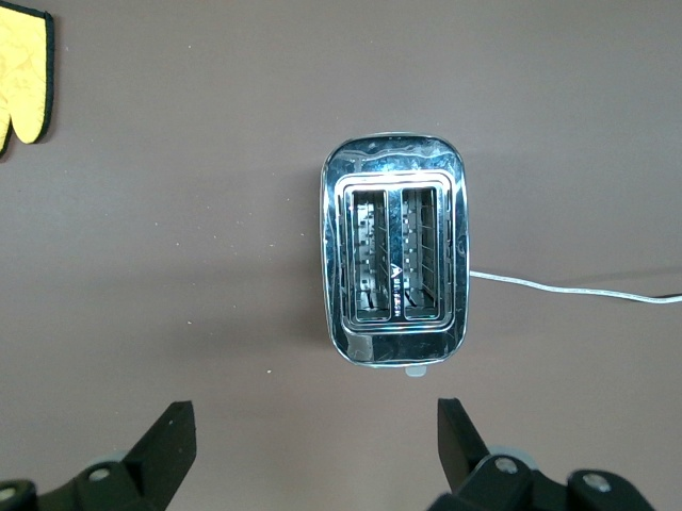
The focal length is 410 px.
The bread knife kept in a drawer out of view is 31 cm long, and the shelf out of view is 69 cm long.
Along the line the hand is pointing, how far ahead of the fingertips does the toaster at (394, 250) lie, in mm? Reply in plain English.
Looking down the gripper's axis, the fingertips are behind the toaster at (394, 250) by 274 mm.

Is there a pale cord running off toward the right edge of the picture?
Yes, there is.

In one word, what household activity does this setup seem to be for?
Toasting

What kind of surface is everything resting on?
Everything rests on a plain, smooth grey-brown surface with a few small specks on it.

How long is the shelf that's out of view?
The shelf is 69 cm long.

